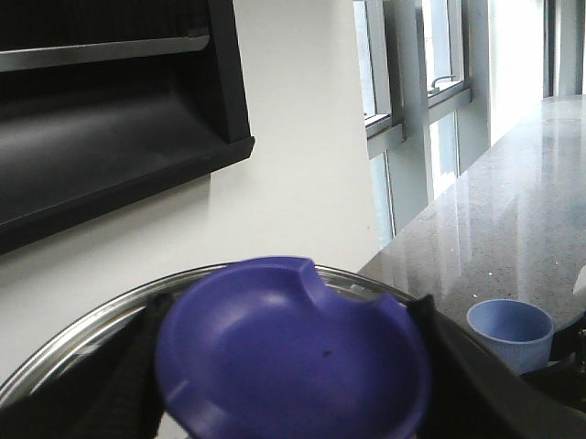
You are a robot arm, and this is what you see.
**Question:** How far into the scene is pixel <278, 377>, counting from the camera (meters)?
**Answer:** 0.089

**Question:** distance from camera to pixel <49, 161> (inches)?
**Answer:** 13.6

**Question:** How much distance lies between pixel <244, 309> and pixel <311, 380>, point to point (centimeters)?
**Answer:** 2.2

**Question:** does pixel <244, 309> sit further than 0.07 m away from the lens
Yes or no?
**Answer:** Yes

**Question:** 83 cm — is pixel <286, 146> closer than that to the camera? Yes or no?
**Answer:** Yes

